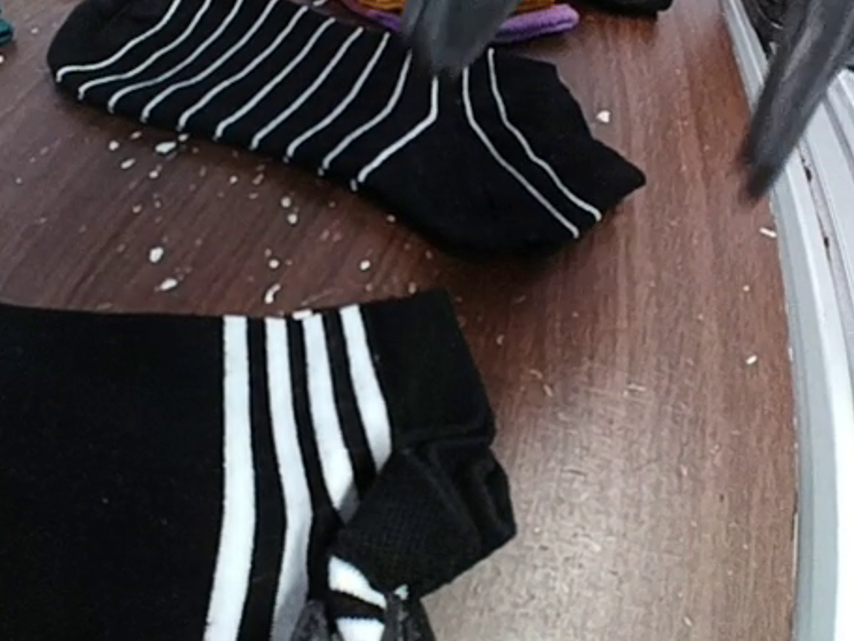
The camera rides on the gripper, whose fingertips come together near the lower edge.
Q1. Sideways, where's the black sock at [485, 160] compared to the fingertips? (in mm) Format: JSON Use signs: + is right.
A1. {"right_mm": 33}

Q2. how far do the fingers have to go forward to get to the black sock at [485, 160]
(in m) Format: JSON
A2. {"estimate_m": 0.104}

